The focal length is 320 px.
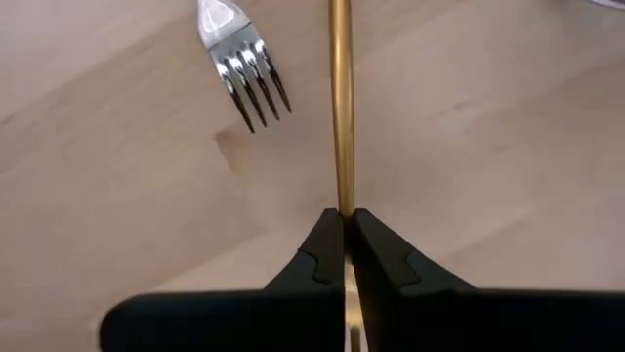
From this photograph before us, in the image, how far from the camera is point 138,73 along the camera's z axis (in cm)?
13.0

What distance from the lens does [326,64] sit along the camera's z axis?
130 mm

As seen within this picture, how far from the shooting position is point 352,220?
95 mm

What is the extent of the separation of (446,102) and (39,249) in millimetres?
192

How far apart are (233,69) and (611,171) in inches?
6.64

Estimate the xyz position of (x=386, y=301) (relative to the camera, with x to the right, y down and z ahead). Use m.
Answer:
(0.016, 0.026, 0.066)

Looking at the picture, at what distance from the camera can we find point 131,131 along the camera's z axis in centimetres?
13.4

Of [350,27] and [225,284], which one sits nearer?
[350,27]

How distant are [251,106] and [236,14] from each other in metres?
0.036

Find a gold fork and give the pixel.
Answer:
(340,108)

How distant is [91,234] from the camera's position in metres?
0.142

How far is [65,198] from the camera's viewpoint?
0.457 feet

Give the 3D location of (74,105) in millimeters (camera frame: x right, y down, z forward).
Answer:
(-99, -30, 132)

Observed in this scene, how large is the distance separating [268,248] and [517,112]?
123mm

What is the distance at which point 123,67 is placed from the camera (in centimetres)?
13.0

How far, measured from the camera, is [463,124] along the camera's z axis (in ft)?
0.440
